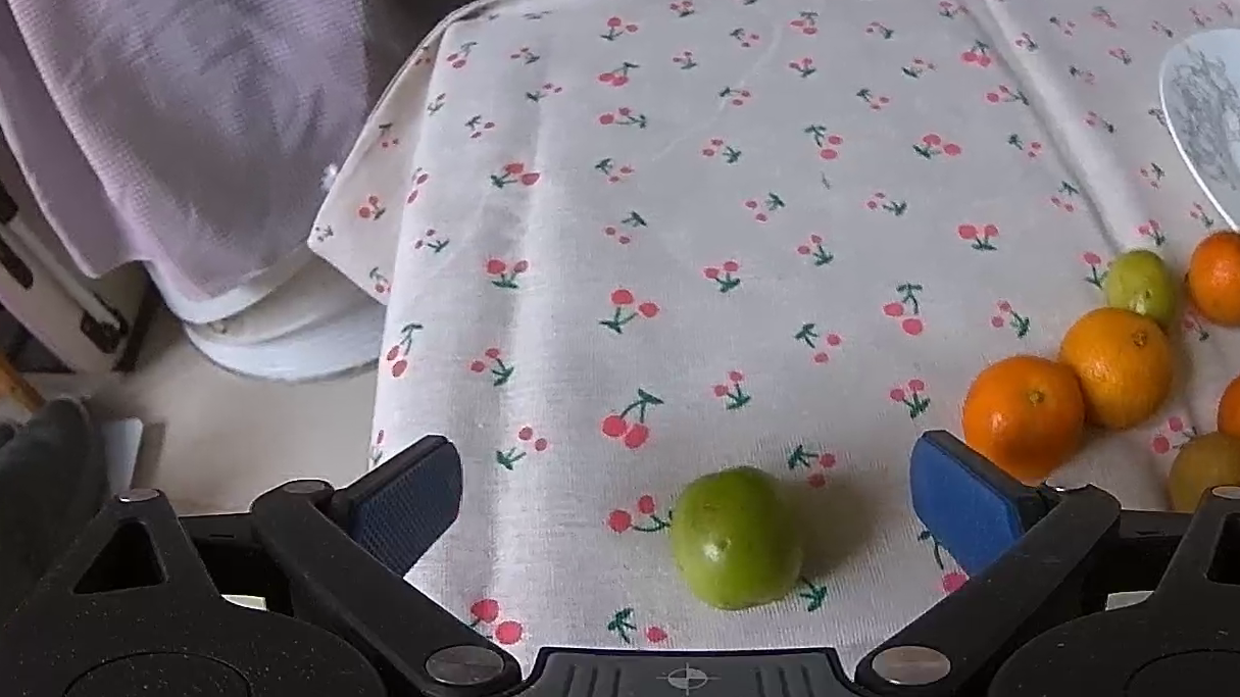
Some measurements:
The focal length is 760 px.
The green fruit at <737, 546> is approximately 2.8 cm in width.
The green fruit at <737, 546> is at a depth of 15.5 cm.
